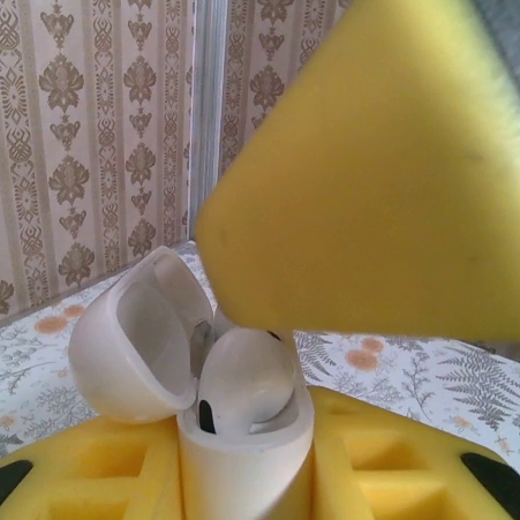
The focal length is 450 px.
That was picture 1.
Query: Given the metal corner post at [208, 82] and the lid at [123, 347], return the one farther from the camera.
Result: The metal corner post.
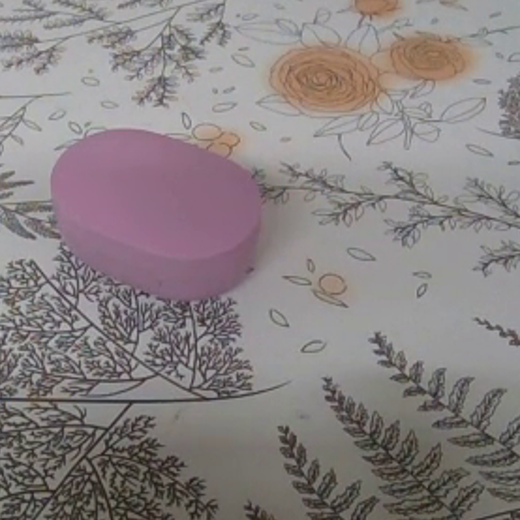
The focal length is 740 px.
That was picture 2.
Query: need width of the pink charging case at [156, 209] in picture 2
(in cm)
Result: 5.9 centimeters.
